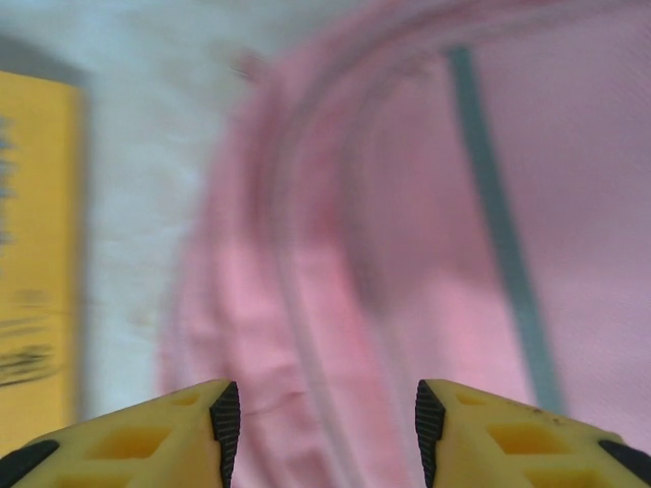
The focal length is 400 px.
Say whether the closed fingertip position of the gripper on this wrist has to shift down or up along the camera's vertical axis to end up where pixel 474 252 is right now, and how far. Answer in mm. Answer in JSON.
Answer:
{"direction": "up", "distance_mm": 33}

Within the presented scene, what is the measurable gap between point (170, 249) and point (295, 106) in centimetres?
9.9

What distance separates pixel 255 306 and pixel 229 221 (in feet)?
0.153

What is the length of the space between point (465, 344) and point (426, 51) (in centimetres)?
15.5

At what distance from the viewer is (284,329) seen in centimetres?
21.0

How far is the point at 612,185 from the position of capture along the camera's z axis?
0.685ft

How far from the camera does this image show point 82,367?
0.691ft

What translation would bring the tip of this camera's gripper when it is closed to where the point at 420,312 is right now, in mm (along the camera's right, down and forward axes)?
(49, -2, 116)

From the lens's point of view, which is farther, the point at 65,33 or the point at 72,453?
the point at 65,33

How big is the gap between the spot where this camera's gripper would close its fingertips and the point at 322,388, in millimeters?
123

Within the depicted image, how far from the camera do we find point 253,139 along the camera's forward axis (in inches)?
8.20

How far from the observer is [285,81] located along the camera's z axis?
0.681ft

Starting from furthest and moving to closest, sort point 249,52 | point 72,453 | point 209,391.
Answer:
1. point 249,52
2. point 209,391
3. point 72,453

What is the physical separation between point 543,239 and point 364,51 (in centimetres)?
13.6

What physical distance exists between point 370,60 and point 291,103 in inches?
1.85

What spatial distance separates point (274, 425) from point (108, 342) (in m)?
0.098

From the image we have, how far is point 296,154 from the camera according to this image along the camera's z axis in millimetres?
208

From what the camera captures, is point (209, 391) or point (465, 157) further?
point (465, 157)

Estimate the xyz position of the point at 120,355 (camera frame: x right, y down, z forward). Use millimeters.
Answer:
(-109, 57, 210)

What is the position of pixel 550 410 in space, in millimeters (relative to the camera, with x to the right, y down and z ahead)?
(119, 86, 209)

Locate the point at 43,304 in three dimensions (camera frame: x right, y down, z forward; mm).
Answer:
(-144, 29, 202)

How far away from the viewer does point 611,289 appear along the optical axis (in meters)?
0.210

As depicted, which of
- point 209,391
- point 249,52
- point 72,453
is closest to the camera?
point 72,453

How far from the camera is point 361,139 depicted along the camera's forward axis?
0.208 meters

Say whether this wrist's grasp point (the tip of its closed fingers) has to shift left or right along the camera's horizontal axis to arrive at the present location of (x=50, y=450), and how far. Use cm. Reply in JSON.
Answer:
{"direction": "left", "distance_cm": 4.3}

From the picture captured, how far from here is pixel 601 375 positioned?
0.210 meters
